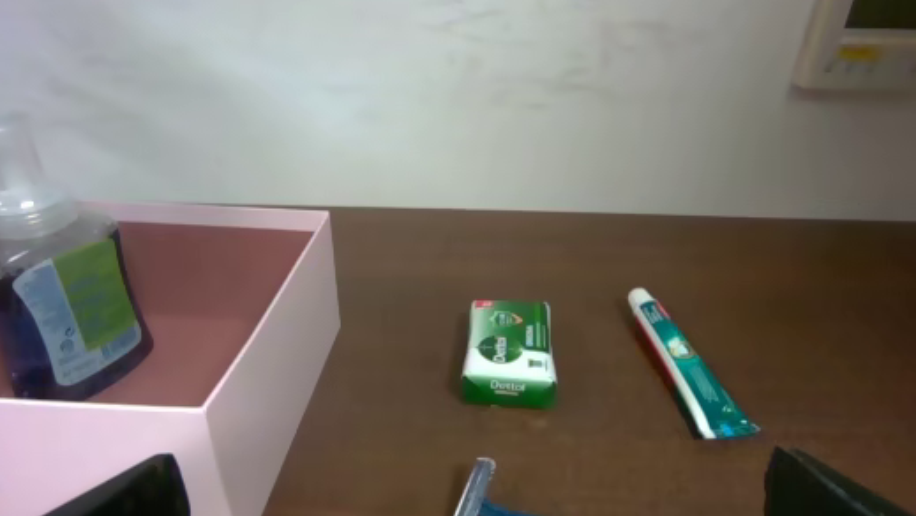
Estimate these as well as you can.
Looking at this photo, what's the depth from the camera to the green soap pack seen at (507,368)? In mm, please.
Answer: 347 millimetres
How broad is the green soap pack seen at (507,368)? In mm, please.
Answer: 52 millimetres
